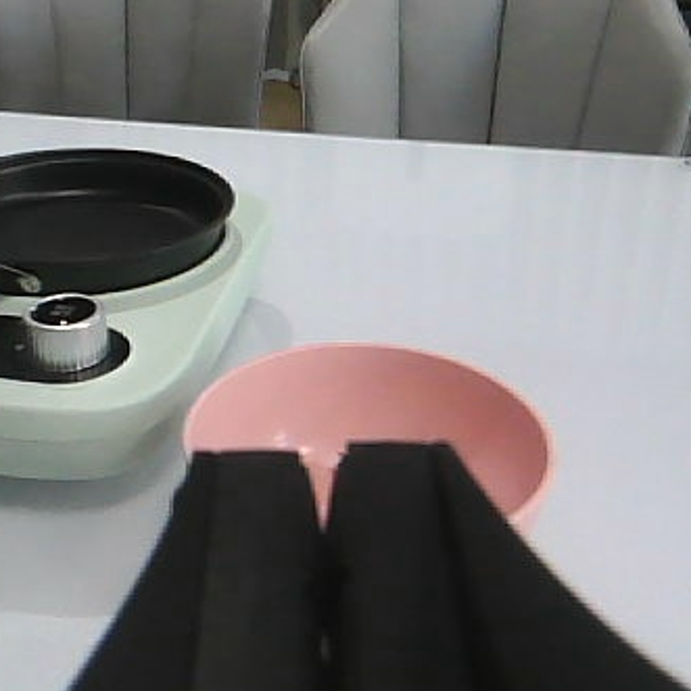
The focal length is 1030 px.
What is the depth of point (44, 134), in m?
0.90
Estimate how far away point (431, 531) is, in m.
0.10
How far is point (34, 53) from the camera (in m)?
1.74
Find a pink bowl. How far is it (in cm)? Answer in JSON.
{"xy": [316, 397], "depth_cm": 42.3}
